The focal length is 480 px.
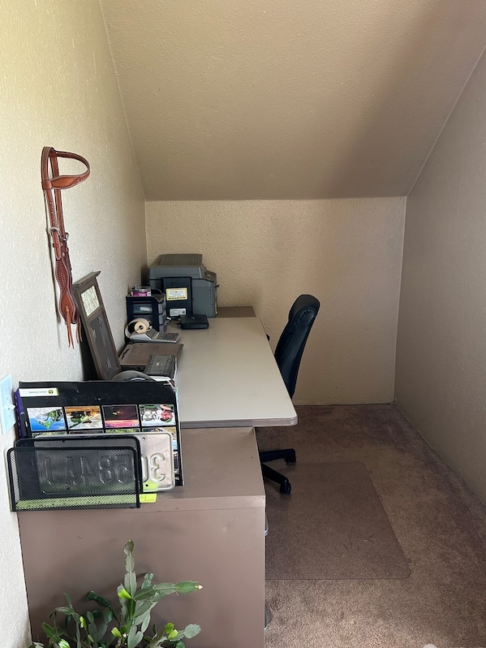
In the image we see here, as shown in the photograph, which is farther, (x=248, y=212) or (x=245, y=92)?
(x=248, y=212)

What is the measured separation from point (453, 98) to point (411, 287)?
3.69 ft

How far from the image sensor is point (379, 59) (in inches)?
83.9

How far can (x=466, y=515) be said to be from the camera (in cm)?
217

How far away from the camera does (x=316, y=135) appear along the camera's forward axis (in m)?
2.56

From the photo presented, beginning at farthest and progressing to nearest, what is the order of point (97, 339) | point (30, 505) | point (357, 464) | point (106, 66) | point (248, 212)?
point (248, 212) > point (357, 464) > point (106, 66) > point (97, 339) > point (30, 505)

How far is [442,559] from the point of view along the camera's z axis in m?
1.91

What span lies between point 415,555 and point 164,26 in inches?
93.3

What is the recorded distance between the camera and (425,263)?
2.84 meters

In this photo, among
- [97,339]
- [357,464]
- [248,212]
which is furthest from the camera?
[248,212]

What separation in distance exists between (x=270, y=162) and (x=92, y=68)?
4.06ft

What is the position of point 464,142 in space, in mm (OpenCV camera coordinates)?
(1083, -887, 2345)

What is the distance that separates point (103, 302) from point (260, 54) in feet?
4.16

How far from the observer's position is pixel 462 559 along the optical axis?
1.91 meters

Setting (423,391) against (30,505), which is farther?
(423,391)

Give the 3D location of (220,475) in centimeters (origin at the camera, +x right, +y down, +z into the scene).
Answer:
(-6, 39, 125)

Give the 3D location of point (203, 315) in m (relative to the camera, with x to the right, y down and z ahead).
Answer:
(-0.23, -0.05, 2.79)

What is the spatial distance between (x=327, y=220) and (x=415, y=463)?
160 centimetres

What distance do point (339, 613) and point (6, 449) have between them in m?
1.31

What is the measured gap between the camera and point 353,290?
129 inches

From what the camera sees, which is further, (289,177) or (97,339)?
(289,177)

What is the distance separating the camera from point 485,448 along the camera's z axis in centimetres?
220

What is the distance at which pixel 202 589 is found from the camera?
121 cm
